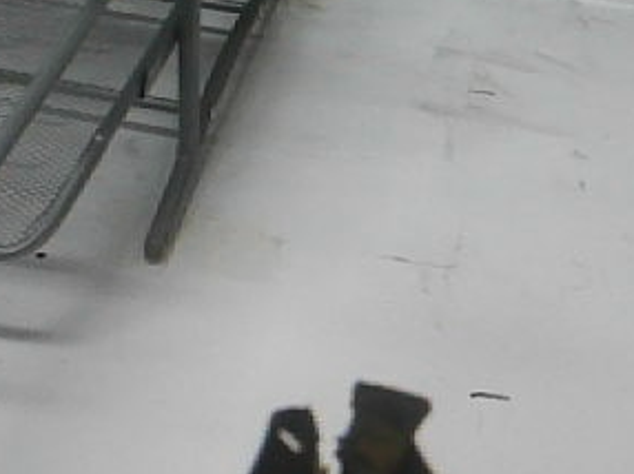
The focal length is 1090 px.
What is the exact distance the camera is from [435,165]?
1.752 feet

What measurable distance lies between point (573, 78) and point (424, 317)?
206 mm

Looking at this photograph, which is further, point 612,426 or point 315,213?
point 315,213

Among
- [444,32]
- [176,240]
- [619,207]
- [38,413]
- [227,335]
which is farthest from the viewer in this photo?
[444,32]

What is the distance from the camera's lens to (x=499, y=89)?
585mm

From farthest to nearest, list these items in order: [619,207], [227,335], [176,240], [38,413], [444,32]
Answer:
1. [444,32]
2. [619,207]
3. [176,240]
4. [227,335]
5. [38,413]

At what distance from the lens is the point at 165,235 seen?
1.563 ft

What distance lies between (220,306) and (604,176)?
20.6cm

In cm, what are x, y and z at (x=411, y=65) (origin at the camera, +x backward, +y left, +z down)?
(-59.9, -5.2, -9.5)

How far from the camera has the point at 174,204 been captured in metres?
0.487

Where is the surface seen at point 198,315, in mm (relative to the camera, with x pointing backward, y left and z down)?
(-452, 49, 32)

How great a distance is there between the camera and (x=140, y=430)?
40.6 cm

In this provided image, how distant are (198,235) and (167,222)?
0.016 m

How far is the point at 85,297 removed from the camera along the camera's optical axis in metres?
0.455

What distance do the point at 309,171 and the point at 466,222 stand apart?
3.15 inches

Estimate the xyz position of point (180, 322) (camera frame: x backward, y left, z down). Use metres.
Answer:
(-0.448, 0.056, 0.035)

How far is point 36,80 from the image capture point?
1.162ft

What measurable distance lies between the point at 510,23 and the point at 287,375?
300 mm

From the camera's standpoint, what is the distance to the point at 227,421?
1.353ft

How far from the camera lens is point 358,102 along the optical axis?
22.44 inches

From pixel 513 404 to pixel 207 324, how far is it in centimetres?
12.6

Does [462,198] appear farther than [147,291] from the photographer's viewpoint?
Yes
